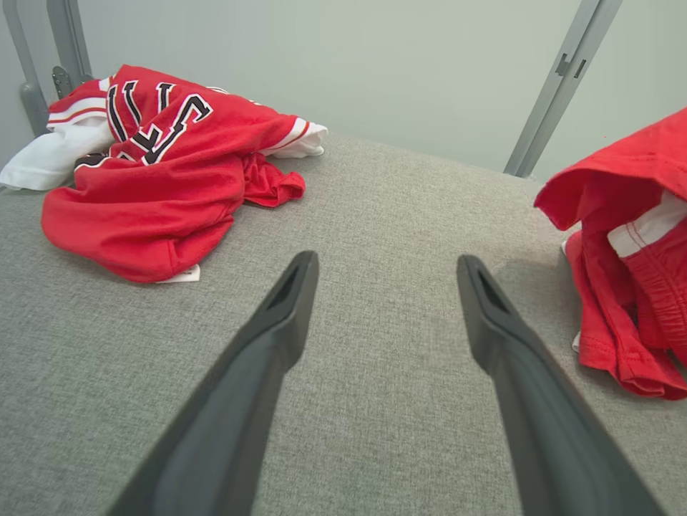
Pick the farther one: the spot at (515, 29) or the spot at (148, 116).
the spot at (515, 29)
What depth would a depth sensor at the camera report for the spot at (538, 270)? Round it. Don't use digits.
eleven inches
what depth is the spot at (303, 420) at
Round it. Don't use digits.
seven inches
What's the as-the-crow-flies distance from the spot at (298, 163) to the spot at (418, 334)? Round it. Don't use digits.
nine inches
